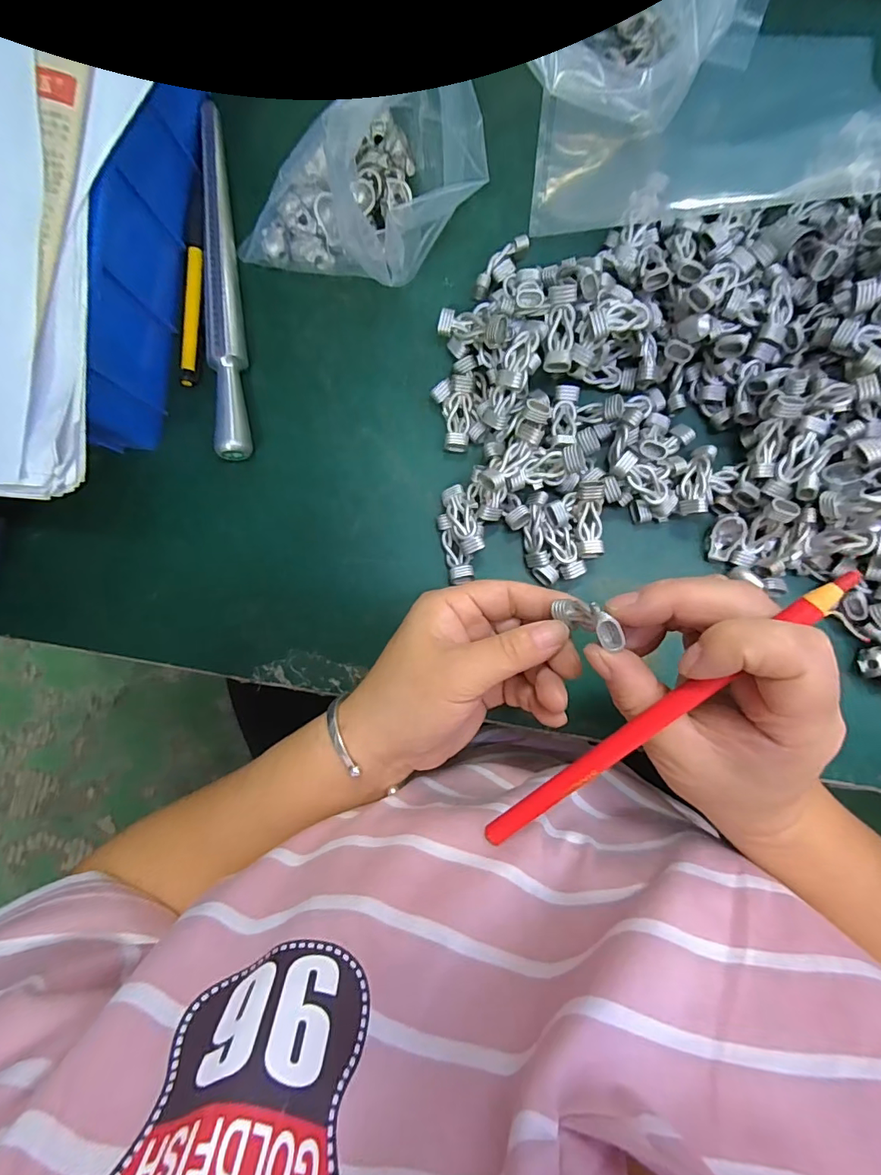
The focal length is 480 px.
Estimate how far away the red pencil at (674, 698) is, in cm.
18.5
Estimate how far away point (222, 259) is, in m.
0.304
